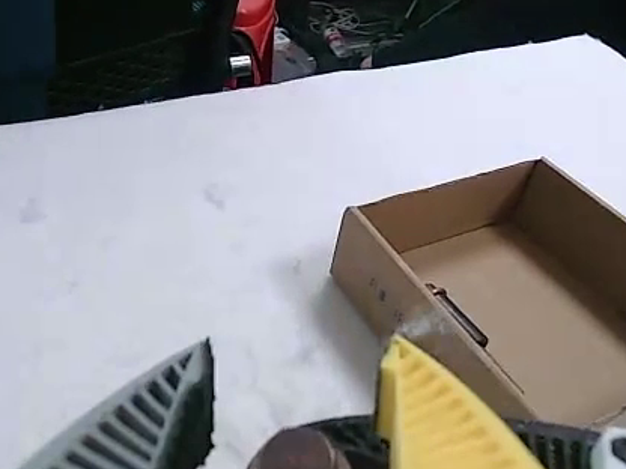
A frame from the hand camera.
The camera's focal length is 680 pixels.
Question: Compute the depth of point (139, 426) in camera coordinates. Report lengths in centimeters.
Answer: 10.1

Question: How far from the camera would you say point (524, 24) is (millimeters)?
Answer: 1555

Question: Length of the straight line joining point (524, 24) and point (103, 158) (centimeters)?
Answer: 128.6

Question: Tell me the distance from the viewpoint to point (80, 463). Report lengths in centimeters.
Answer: 9.2

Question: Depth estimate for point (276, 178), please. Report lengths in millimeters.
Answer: 520

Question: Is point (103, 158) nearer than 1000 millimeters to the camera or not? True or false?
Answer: true

